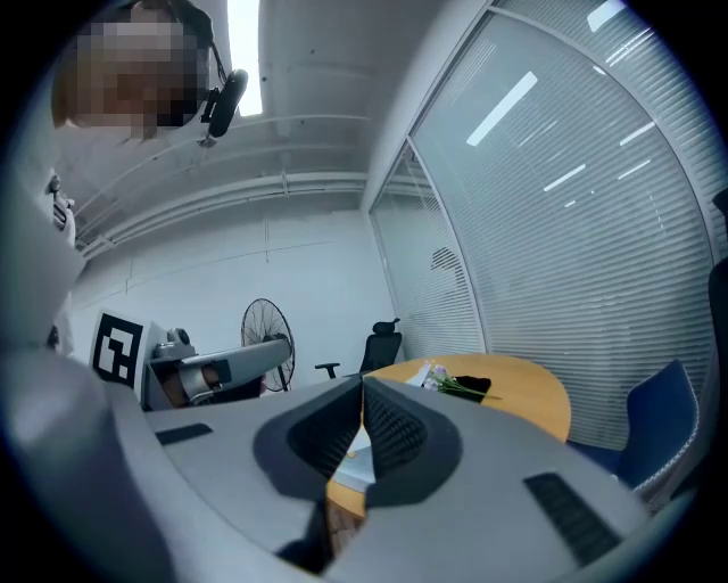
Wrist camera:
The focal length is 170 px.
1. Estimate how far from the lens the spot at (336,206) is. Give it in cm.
approximately 231 cm
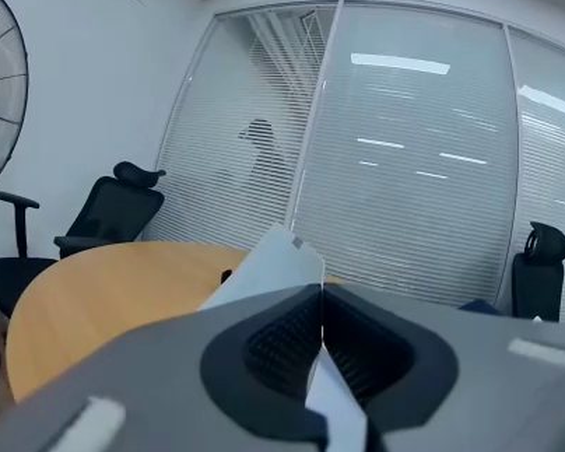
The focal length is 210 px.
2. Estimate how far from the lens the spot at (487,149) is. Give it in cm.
approximately 67 cm
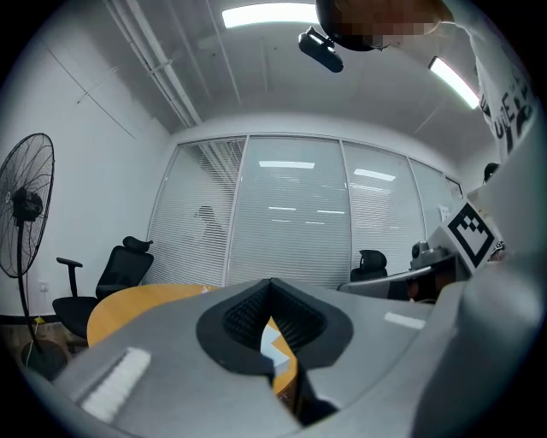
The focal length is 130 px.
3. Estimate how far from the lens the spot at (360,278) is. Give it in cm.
approximately 76 cm
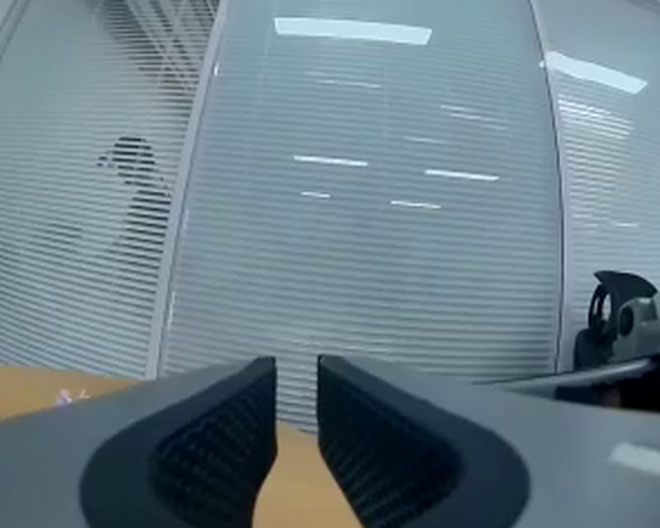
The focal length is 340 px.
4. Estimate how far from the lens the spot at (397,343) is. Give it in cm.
approximately 88 cm
